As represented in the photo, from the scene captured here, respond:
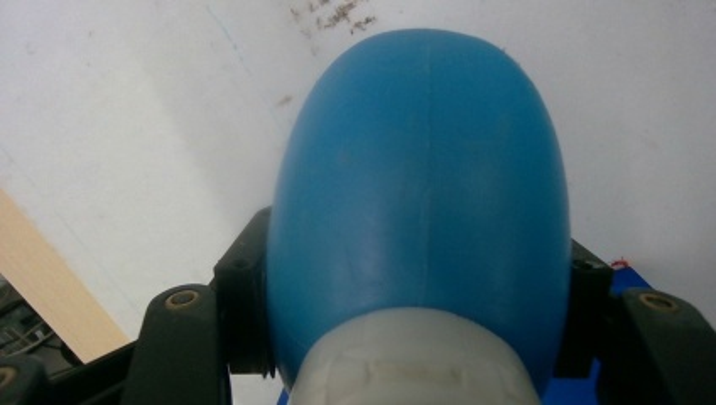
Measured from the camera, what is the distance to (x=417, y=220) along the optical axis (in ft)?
0.208

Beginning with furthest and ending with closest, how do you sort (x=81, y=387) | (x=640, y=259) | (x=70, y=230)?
(x=70, y=230) → (x=640, y=259) → (x=81, y=387)

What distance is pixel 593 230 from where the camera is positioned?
21.8cm

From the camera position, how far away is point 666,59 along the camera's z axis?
0.182 m

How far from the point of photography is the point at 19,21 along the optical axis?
0.210m

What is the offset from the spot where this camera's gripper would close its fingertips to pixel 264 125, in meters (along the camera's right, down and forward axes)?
(-0.065, -0.053, 0.104)

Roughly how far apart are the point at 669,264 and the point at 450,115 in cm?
23.6

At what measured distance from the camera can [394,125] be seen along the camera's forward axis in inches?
2.66

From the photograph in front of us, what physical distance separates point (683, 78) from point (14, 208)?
423mm

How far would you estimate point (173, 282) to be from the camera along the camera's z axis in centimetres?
26.9

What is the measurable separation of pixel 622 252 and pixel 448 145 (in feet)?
0.706

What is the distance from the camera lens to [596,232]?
0.218m

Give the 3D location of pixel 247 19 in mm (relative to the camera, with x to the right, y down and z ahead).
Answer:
(-60, -99, 197)

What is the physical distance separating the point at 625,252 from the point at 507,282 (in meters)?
0.209

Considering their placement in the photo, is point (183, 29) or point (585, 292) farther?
point (183, 29)

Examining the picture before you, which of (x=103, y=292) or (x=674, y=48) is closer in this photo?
(x=674, y=48)

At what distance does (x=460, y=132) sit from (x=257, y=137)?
174 mm

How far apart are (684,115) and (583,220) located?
0.072 meters

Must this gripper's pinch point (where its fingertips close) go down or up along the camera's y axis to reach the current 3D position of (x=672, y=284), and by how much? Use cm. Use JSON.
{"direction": "down", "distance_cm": 4.3}

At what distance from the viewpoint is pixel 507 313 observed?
2.50 inches

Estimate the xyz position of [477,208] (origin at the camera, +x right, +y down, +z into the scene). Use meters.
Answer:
(0.021, 0.001, 0.065)

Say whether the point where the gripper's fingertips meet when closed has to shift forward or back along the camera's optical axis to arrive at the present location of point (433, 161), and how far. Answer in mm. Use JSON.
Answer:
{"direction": "back", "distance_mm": 48}

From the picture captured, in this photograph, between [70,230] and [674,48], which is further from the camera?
[70,230]

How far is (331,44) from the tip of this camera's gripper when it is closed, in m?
0.127

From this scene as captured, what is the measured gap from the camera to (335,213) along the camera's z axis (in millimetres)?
66

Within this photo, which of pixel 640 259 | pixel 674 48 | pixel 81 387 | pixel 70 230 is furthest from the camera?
pixel 70 230

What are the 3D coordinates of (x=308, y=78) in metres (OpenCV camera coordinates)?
(-0.028, -0.070, 0.205)
